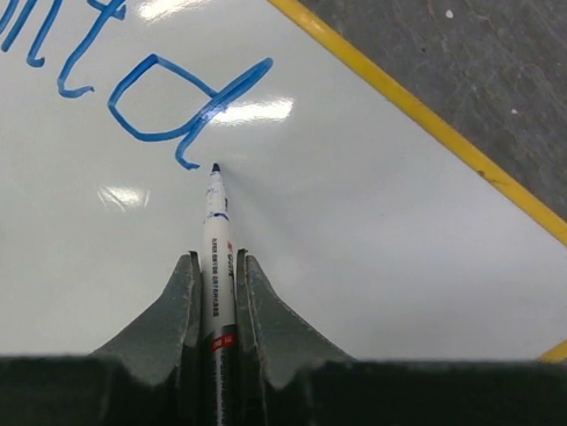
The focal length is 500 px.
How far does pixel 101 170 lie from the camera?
0.204m

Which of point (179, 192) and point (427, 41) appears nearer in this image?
point (179, 192)

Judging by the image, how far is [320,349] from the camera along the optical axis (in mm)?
79

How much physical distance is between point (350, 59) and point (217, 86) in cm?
4.8

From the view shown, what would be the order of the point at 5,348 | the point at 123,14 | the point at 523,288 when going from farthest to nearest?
1. the point at 5,348
2. the point at 523,288
3. the point at 123,14

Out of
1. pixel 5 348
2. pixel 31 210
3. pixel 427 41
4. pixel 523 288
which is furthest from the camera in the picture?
pixel 427 41

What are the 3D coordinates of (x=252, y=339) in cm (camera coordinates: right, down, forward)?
(-0.5, 2.1, 8.3)

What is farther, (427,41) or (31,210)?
(427,41)

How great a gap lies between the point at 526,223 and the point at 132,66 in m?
0.153

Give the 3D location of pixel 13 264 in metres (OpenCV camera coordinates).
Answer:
(-0.133, 0.025, 0.233)

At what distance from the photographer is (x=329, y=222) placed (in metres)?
0.197

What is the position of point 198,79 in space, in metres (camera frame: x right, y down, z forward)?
(-0.031, -0.049, 0.182)

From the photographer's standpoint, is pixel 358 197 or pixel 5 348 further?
pixel 5 348

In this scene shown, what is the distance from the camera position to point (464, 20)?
439 mm

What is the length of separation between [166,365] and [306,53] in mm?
131

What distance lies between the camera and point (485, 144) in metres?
0.430

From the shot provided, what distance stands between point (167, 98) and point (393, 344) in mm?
135

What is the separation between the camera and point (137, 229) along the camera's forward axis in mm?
212

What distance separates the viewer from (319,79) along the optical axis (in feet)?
0.574

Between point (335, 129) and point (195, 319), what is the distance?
0.356ft

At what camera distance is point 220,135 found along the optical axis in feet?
0.621

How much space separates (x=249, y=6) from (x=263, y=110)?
0.036 meters

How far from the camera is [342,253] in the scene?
20.1cm
